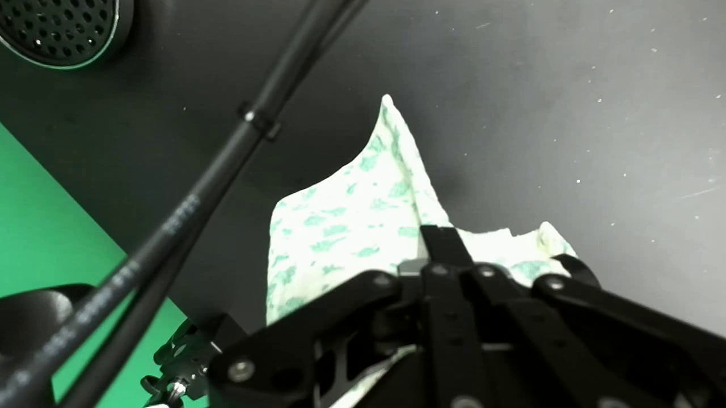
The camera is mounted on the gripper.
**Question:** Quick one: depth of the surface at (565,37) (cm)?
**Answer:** 25.8 centimeters

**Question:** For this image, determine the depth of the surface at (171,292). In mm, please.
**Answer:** 372 millimeters

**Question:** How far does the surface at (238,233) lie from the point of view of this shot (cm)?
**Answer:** 33.6 centimeters

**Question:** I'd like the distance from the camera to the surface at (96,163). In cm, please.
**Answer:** 31.9 centimeters

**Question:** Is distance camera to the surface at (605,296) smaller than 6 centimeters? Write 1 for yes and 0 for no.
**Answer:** 0

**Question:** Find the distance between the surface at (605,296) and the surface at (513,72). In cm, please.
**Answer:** 19.1 centimeters

